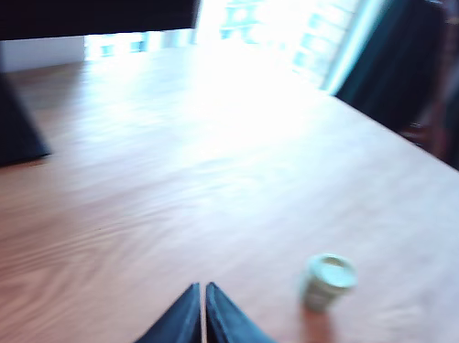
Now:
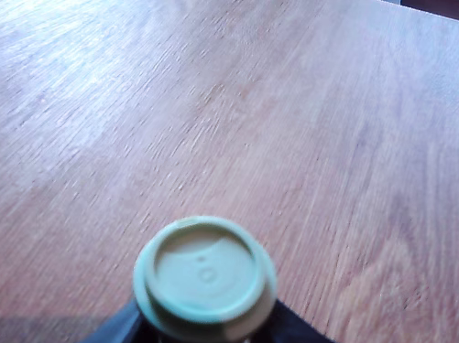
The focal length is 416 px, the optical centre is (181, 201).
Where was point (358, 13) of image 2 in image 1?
[420, 177]
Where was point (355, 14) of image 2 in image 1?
[418, 178]
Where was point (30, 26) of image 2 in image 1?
[229, 141]
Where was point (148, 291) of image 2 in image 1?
moved
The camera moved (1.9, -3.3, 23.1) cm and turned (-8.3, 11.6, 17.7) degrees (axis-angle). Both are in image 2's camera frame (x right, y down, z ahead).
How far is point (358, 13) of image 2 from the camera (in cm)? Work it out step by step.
Match in image 1: (420, 177)
Lens distortion: small
Without the rotation = (420, 177) rotated by (8.3, -11.6, -17.7) degrees = (299, 65)
Disparity in x = 299 - 358 = -59 px
Pixels from centre = 299 - 181 = 118 px
Depth = (focal length × move right - pixels from centre × move ahead) / disparity = (416 × 1.9 - 118 × 23.1) / (-59) = (790.4 - 2725.8) / (-59) = -1935.4 / (-59) = 32.8 cm
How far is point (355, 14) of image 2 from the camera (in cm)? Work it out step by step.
Match in image 1: (418, 178)
Lens distortion: small
Without the rotation = (418, 178) rotated by (8.3, -11.6, -17.7) degrees = (297, 67)
Disparity in x = 297 - 355 = -58 px
Pixels from centre = 297 - 181 = 116 px
Depth = (focal length × move right - pixels from centre × move ahead) / disparity = (416 × 1.9 - 116 × 23.1) / (-58) = (790.4 - 2679.6) / (-58) = -1889.2 / (-58) = 32.6 cm
